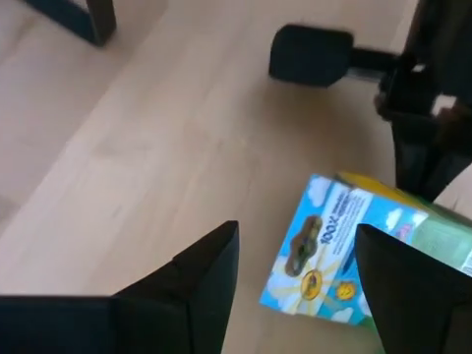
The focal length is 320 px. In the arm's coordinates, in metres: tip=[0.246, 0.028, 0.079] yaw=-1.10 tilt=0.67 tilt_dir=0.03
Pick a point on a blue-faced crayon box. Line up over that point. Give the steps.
Blue-faced crayon box: pixel (332, 250)
Spot straight below the gripper: (236, 248)
Error right in the image ≈ 0.041 m
Error up in the image ≈ -0.002 m
Image right, in the arm's axes = (cos(yaw), sin(yaw)) = (cos(-1.10), sin(-1.10)) = (0.454, -0.891)
Image up, in the arm's axes = (-sin(yaw), cos(yaw)) = (0.891, 0.454)
Move = error right * image right + error up * image up = 0.041 * (0.454, -0.891) + (-0.002) * (0.891, 0.454) = (0.017, -0.037) m
New position = tip + move = (0.246, 0.028) + (0.017, -0.037) = (0.263, -0.009) m
Length of the move = sqrt(0.017^2 + (-0.037)^2) = 0.041 m
Lined up already (within 0.02 m)? 0.041 >= 0.02, so no
